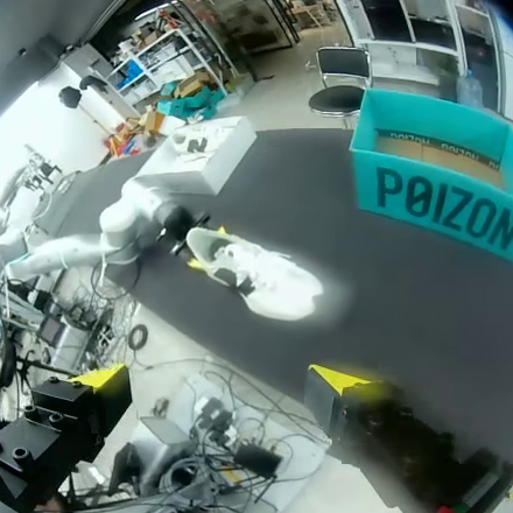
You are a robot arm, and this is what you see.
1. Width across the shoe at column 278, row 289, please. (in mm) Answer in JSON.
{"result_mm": 96}
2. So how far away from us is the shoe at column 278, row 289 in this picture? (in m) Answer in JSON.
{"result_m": 0.403}
